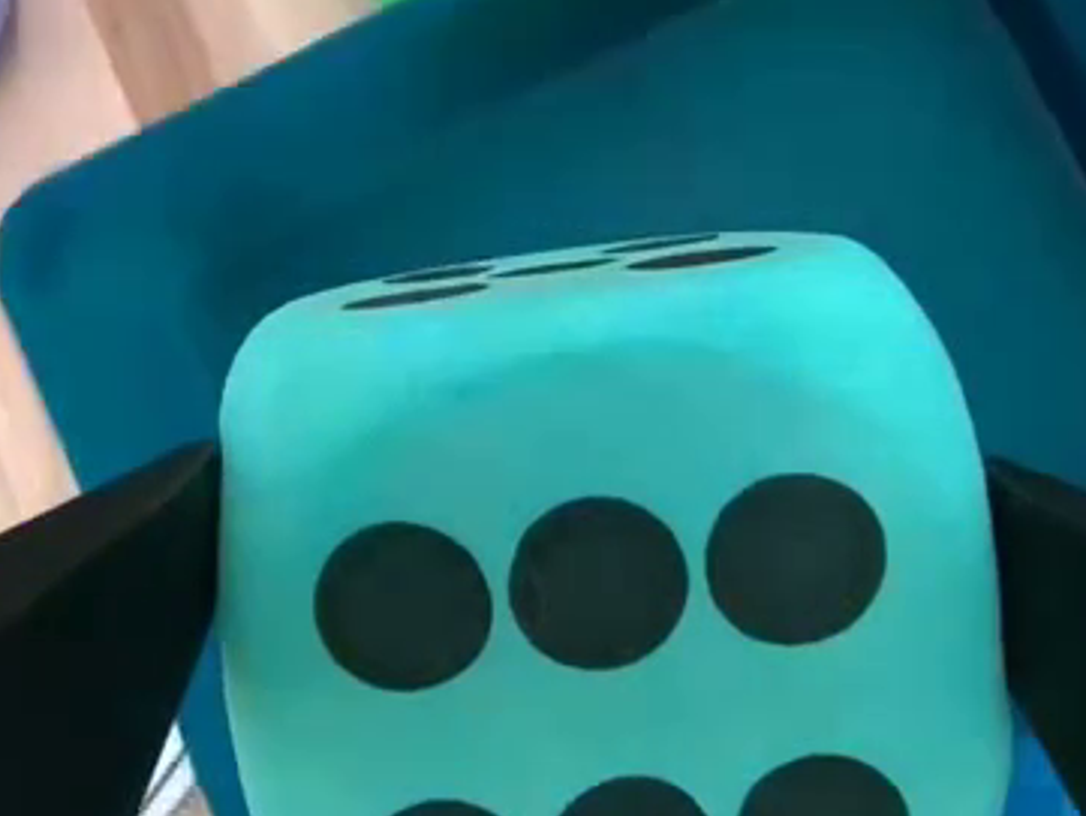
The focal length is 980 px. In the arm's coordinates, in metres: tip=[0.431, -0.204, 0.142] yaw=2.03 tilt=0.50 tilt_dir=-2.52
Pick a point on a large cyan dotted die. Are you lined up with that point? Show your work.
Large cyan dotted die: pixel (612, 567)
Where the gripper would land: (596, 487)
Offset right in the picture: about 0.001 m
Offset up in the picture: about -0.007 m
Picture right, in the arm's axes = (cos(yaw), sin(yaw)) = (cos(2.03), sin(2.03)) = (-0.443, 0.896)
Picture up, in the arm's axes = (-sin(yaw), cos(yaw)) = (-0.896, -0.443)
Move = offset right * picture right + offset up * picture up = 0.001 * (-0.443, 0.896) + (-0.007) * (-0.896, -0.443) = (0.006, 0.004) m
Target = tip + move = (0.431, -0.204) + (0.006, 0.004) = (0.437, -0.200) m
Distance to move = sqrt(0.006^2 + 0.004^2) = 0.007 m
Lined up (within 0.02 m)? 0.007 < 0.02, so yes
